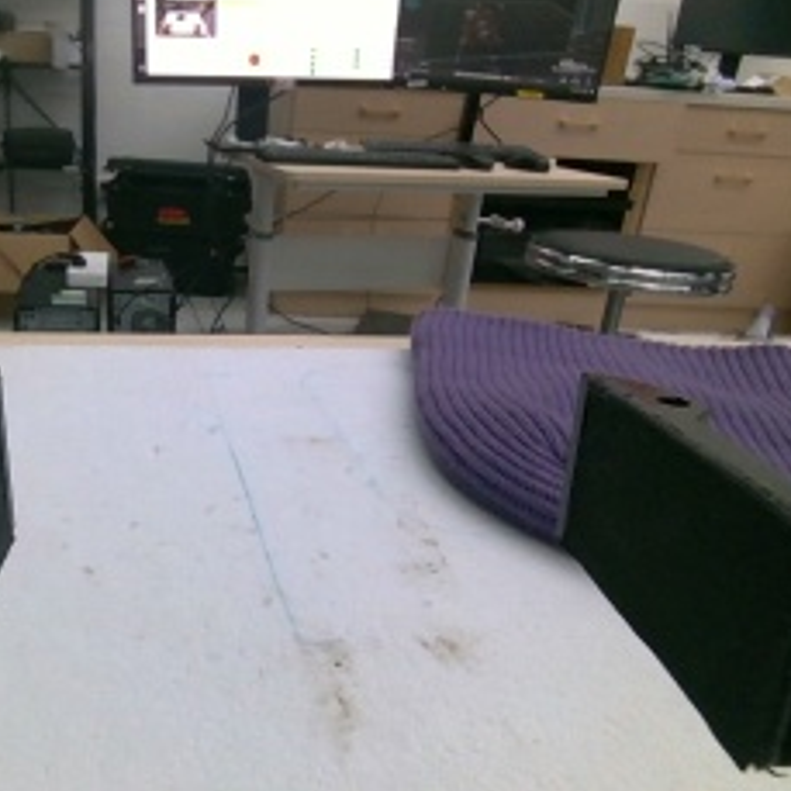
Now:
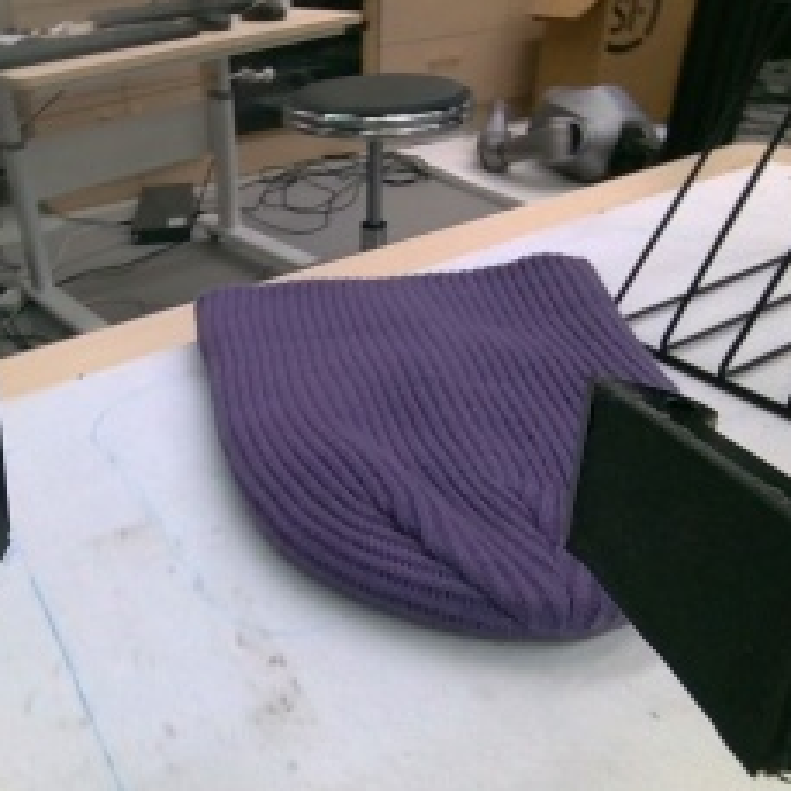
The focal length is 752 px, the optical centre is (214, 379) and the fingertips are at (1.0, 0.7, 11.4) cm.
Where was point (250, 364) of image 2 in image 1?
[456, 356]
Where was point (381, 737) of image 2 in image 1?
[514, 608]
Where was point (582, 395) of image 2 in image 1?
[789, 442]
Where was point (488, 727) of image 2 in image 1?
[615, 632]
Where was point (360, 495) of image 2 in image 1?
[540, 440]
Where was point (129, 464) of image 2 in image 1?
[329, 404]
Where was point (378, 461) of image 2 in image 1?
[561, 422]
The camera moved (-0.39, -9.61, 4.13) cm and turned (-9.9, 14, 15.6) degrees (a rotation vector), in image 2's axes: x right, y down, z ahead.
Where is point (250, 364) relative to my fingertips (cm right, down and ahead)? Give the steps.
Match in image 1: (456, 356)
Lens distortion: small
Without the rotation = (456, 356) rotated by (9.9, -14, -15.6) degrees = (238, 190)
Disparity in y = 190 - 364 = -174 px
Pixels from centre = 190 - 379 = -189 px
Depth = (focal length * move down - pixels from centre * move ahead) / disparity = (752 * (-9.61) - (-189) * 4.13) / (-174) = (-7226.72 - (-780.57)) / (-174) = -6446.15 / (-174) = 37.0 cm
Right of the camera = (x - centre x) * depth / focal length = (250 - 214) * 37.0 / 752 = 1.8 cm
Down from the camera = (y - centre y) * depth / focal length = (364 - 379) * 37.0 / 752 = -0.7 cm
Offset = (right, down, depth) - fingertips = (1.8, -0.7, 37.0) - (1.0, 0.7, 11.4) = (0.8, -1.4, 25.6) cm
Between the fingers? no
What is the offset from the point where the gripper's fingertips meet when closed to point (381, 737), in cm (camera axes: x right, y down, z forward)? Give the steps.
Match in image 1: (514, 608)
Lens distortion: small
Without the rotation = (514, 608) rotated by (9.9, -14, -15.6) degrees = (341, 406)
Disparity in y = 406 - 737 = -331 px
Pixels from centre = 406 - 379 = 27 px
Depth = (focal length * move down - pixels from centre * move ahead) / disparity = (752 * (-9.61) - 27 * 4.13) / (-331) = (-7226.72 - 111.51) / (-331) = -7338.23 / (-331) = 22.2 cm
Right of the camera = (x - centre x) * depth / focal length = (381 - 214) * 22.2 / 752 = 4.9 cm
Down from the camera = (y - centre y) * depth / focal length = (737 - 379) * 22.2 / 752 = 10.6 cm
Offset = (right, down, depth) - fingertips = (4.9, 10.6, 22.2) - (1.0, 0.7, 11.4) = (3.9, 9.9, 10.8) cm
Between the fingers? no
